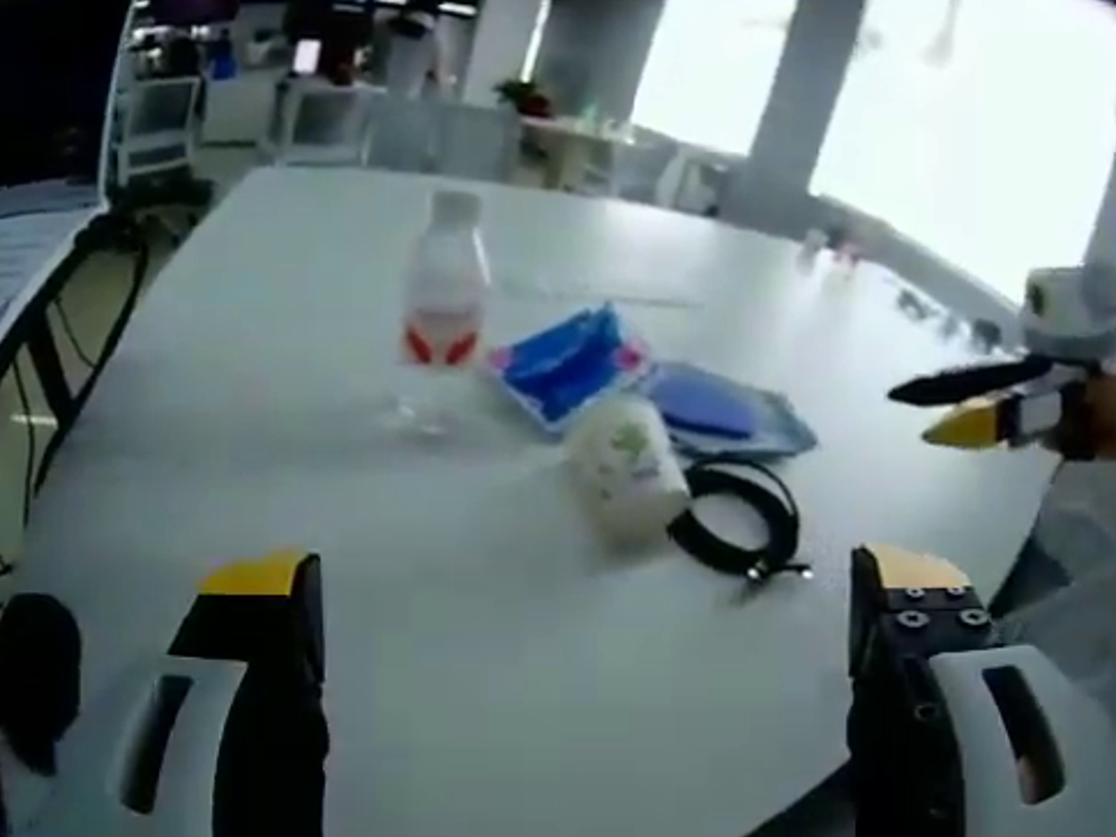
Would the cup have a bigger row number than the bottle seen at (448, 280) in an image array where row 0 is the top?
Yes.
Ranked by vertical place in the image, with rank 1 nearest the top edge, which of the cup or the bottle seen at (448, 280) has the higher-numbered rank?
The cup.
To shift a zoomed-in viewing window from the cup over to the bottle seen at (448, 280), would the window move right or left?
Left.
